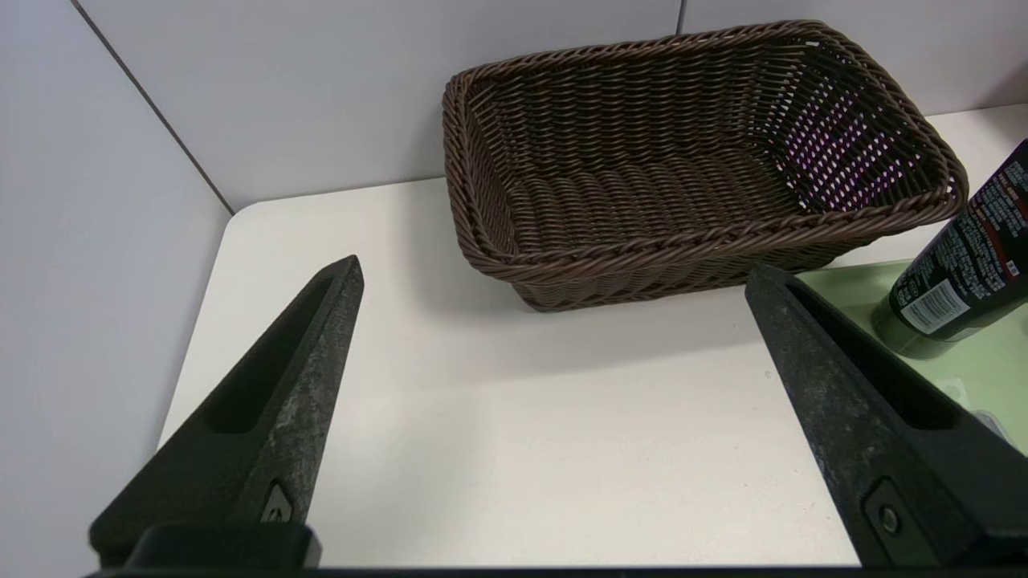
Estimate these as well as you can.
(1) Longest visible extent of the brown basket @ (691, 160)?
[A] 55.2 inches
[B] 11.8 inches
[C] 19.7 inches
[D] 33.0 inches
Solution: [B]
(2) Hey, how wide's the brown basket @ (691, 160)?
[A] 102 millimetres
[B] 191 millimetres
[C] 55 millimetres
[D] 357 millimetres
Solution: [B]
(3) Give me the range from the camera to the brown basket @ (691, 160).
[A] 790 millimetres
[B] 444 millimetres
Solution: [B]
